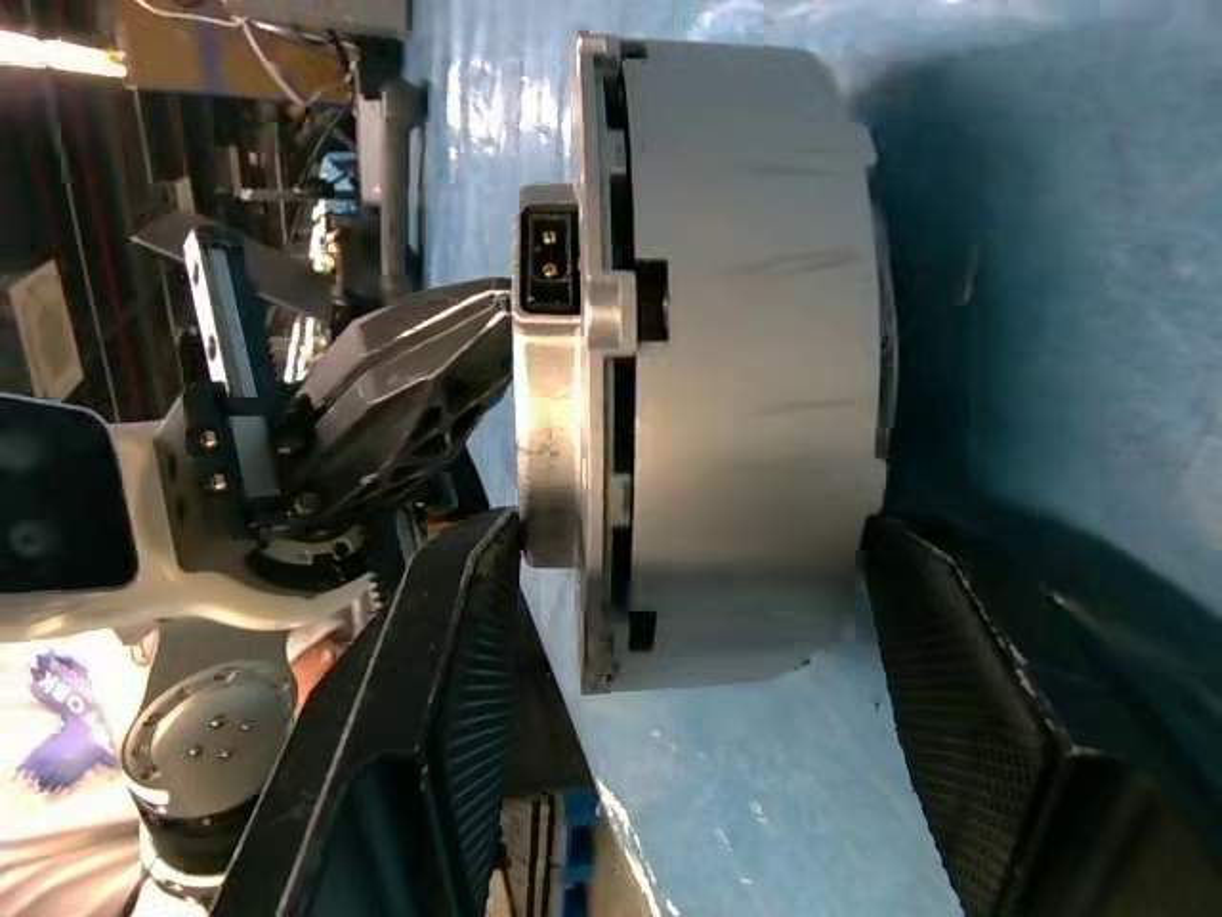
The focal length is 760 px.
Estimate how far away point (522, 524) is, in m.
0.104
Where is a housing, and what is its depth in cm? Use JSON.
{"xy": [736, 363], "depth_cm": 8.2}
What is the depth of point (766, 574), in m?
0.090
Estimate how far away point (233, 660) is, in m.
0.241
